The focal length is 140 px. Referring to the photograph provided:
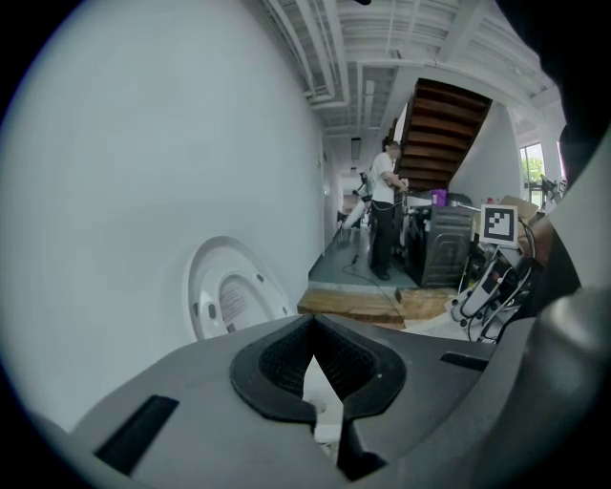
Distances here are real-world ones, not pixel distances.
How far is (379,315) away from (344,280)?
0.62 m

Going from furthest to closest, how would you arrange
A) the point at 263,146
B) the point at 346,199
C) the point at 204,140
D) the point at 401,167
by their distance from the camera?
the point at 346,199 > the point at 401,167 > the point at 263,146 > the point at 204,140

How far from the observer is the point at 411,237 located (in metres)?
1.63

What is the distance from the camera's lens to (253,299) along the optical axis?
1.808 ft

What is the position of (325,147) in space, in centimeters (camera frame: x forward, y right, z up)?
(258.5, 33.9, 192.2)

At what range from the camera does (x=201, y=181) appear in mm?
432

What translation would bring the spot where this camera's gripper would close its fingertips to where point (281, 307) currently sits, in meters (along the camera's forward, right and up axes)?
(0.485, -0.127, -0.230)

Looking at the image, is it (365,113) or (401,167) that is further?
(401,167)

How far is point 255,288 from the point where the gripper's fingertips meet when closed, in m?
0.50

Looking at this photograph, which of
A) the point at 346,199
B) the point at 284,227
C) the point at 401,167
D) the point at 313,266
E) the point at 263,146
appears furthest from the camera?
the point at 346,199

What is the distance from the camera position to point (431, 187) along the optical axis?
2.45 meters

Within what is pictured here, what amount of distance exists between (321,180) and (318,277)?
156.5 centimetres

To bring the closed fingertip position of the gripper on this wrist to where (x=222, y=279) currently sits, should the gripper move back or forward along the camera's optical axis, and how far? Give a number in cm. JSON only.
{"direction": "forward", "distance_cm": 31.1}

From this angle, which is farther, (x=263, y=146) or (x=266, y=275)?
(x=263, y=146)

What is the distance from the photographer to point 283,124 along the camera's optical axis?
99.5cm

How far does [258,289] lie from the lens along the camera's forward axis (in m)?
0.54

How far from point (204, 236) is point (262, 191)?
0.46 metres

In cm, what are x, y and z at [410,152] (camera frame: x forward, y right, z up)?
(205.8, 186.7, 166.2)

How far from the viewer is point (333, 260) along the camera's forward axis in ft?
7.65

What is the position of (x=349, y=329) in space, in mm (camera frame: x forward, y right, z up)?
(79, 26, -54)

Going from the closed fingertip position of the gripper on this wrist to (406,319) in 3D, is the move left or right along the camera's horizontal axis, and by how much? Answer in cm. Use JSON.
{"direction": "right", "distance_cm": 105.1}

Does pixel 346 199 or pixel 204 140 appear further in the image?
pixel 346 199

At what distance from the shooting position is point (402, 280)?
5.062 ft

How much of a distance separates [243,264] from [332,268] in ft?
5.43

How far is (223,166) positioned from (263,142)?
1.311 ft

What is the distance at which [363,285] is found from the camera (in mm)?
1560

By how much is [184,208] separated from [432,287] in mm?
2086
